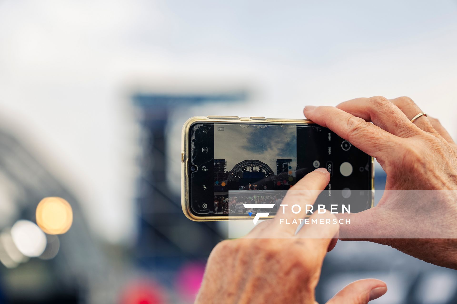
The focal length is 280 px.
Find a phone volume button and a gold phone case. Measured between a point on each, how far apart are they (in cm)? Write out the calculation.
Phone volume button: pixel (222, 117), depth ≈ 23.2 cm
Gold phone case: pixel (227, 120), depth ≈ 23.3 cm
Difference in the image plane ≈ 0.5 cm
Depth difference = 23.3 - 23.2 = 0.1 cm
Distance = √(difference in the image plane² + depth difference²) = √(0.5² + 0.1²) = 0.5 cm
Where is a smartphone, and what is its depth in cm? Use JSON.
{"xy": [266, 167], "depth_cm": 23.3}
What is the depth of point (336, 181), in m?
0.237
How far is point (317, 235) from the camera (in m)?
0.161
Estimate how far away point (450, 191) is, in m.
0.209
